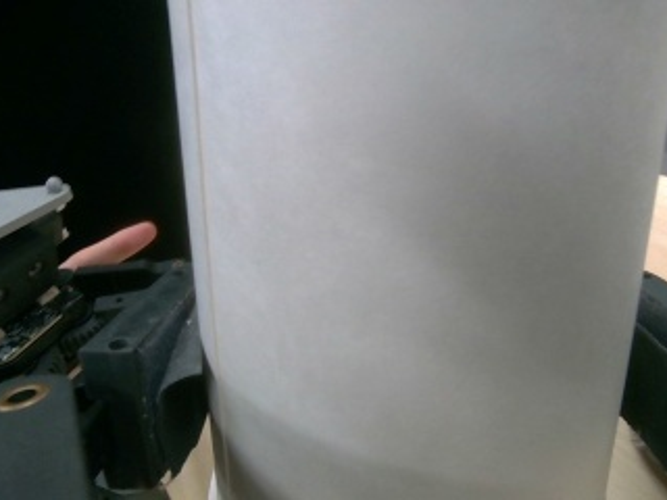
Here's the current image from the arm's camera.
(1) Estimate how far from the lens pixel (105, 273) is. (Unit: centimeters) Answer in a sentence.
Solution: From the lens, pixel (105, 273) is about 24.9 centimeters away.
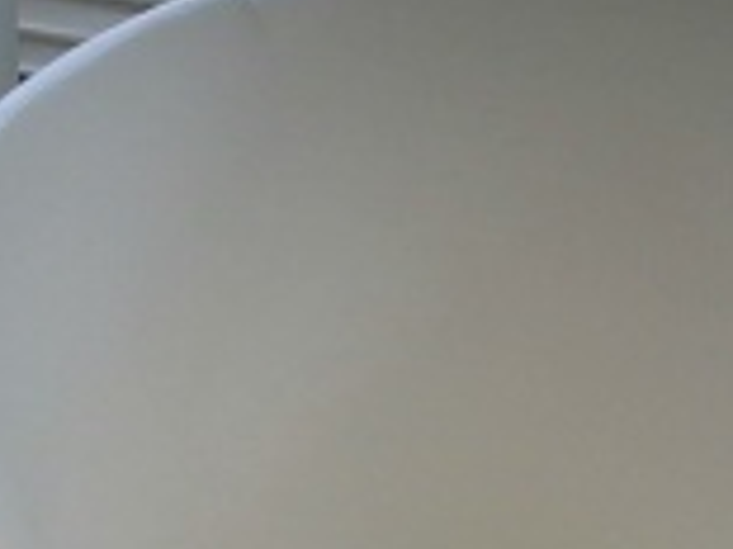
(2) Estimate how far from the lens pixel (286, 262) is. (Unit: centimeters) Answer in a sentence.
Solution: From the lens, pixel (286, 262) is about 11.1 centimeters away.
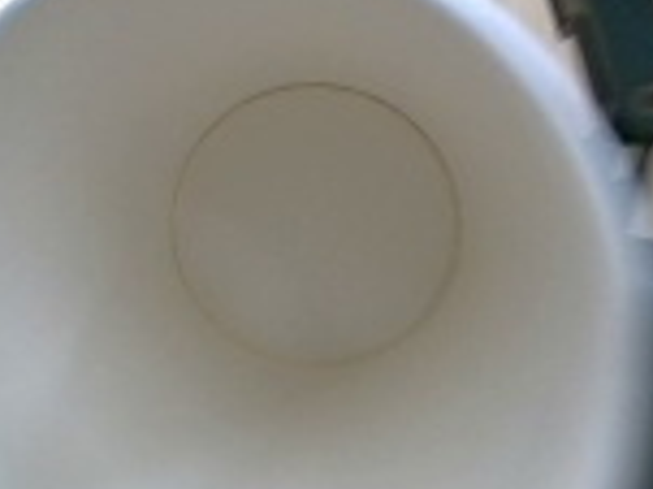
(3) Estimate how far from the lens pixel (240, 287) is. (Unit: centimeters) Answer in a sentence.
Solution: From the lens, pixel (240, 287) is about 13.6 centimeters away.
